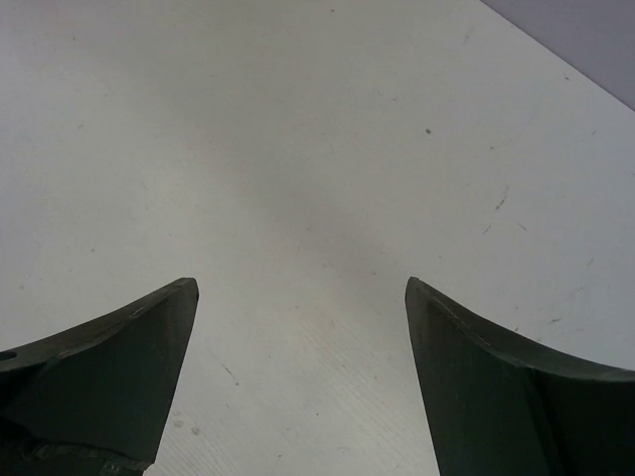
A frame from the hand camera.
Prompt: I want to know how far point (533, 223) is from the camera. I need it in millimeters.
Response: Roughly 409 mm from the viewpoint.

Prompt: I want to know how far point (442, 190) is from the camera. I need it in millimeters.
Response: Roughly 417 mm from the viewpoint.

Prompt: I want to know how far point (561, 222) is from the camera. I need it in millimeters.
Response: Roughly 411 mm from the viewpoint.

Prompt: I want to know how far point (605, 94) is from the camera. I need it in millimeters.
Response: Roughly 482 mm from the viewpoint.

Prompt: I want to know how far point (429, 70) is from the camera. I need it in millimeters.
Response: Roughly 477 mm from the viewpoint.

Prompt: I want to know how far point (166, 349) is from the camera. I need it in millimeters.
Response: Roughly 120 mm from the viewpoint.

